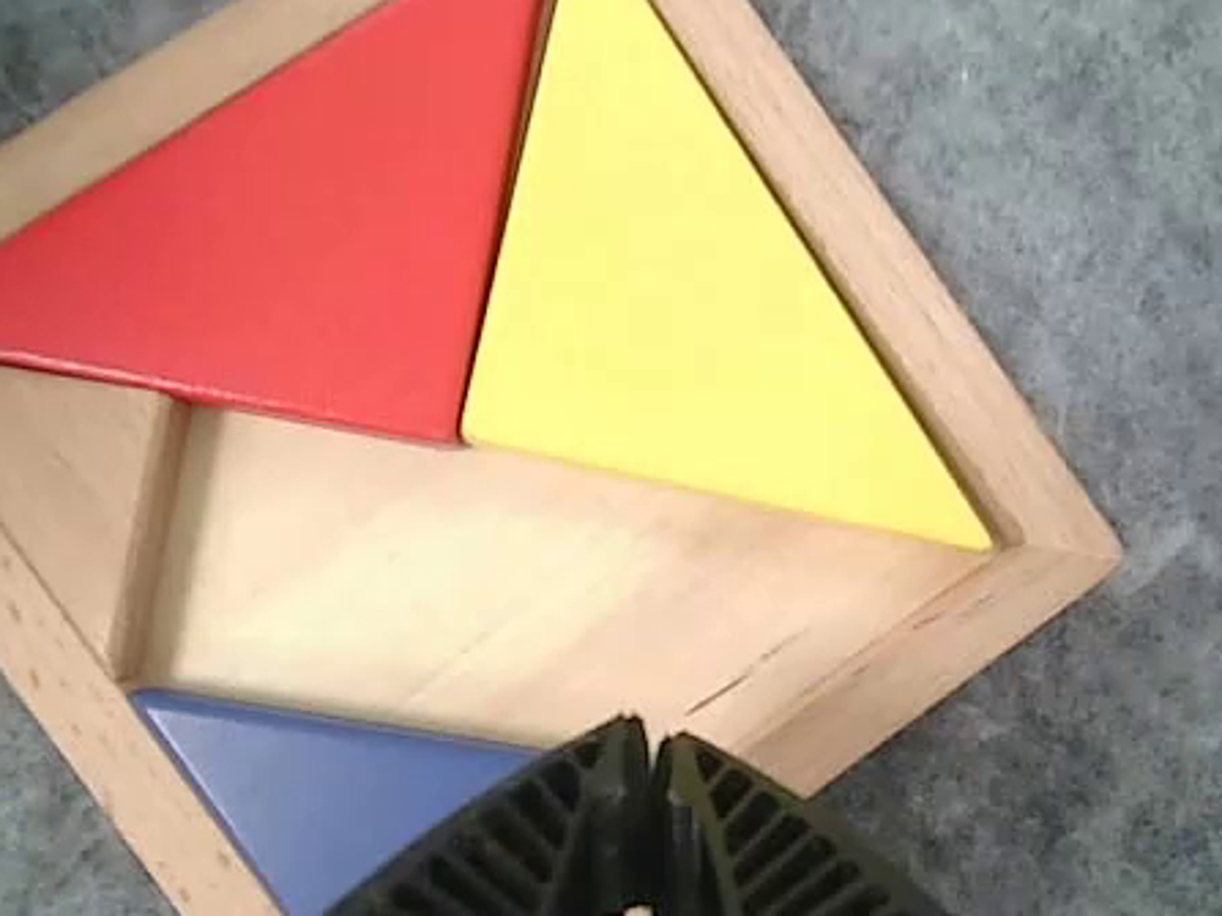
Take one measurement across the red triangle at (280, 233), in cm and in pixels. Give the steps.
Physical size ≈ 4.7 cm
Edges: (207, 116), (407, 436)
Size in pixels = sqrt((407 - 207)^2 + (436 - 116)^2) = 377 px
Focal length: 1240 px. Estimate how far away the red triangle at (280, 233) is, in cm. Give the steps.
Distance = focal length * physical size / size in pixels = 1240 * 4.7 / 377 = 15.5 cm
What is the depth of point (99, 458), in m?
0.154
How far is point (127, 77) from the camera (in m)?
0.157
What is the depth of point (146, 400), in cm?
15.5
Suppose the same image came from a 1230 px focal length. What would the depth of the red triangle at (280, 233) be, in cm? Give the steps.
Distance = focal length * physical size / size in pixels = 1230 * 4.7 / 377 = 15.3 cm
